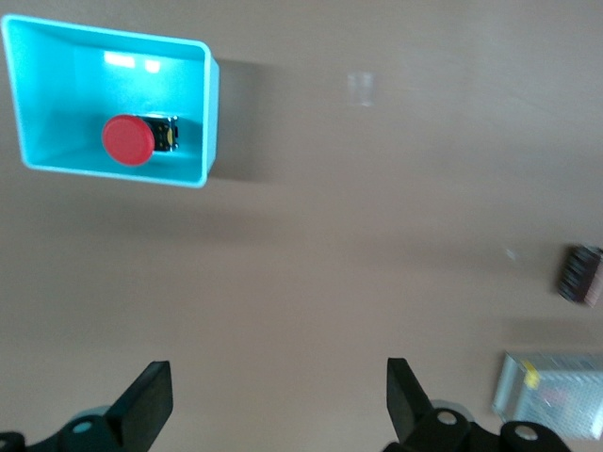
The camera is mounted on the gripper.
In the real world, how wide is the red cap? 3.8 cm
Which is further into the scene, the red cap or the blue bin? the blue bin
